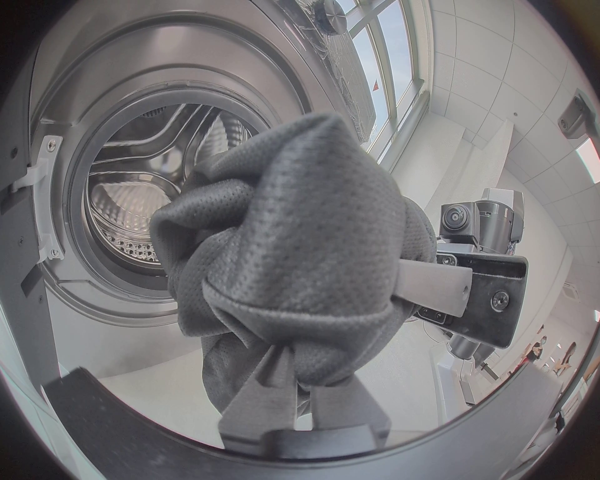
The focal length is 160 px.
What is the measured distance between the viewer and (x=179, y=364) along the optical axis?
32.8cm

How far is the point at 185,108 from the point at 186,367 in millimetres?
693

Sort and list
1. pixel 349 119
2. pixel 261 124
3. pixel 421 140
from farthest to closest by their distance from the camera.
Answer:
1. pixel 421 140
2. pixel 349 119
3. pixel 261 124

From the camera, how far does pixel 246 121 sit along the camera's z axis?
6.39 inches

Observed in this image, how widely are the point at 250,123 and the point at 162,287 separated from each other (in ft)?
0.957

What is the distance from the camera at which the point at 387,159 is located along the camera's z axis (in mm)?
1835

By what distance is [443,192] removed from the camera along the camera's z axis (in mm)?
1776

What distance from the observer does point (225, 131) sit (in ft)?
1.313

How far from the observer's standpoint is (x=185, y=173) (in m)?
0.371

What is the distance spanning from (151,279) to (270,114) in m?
0.323

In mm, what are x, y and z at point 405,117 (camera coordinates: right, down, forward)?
(1403, -1628, 1586)

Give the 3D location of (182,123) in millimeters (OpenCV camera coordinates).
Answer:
(-285, -282, 285)

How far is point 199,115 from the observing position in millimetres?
308

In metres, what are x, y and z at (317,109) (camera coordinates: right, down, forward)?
(0.027, -0.203, 0.211)

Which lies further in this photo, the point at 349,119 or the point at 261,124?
the point at 349,119

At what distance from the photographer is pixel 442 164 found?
170.4 cm

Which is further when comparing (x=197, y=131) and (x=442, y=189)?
(x=442, y=189)

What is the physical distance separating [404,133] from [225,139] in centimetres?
232.1

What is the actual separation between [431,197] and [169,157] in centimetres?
267.6

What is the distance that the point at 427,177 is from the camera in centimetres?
182.0

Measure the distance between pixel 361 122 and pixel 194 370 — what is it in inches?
30.53

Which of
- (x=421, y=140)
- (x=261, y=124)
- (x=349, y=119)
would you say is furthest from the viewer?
(x=421, y=140)
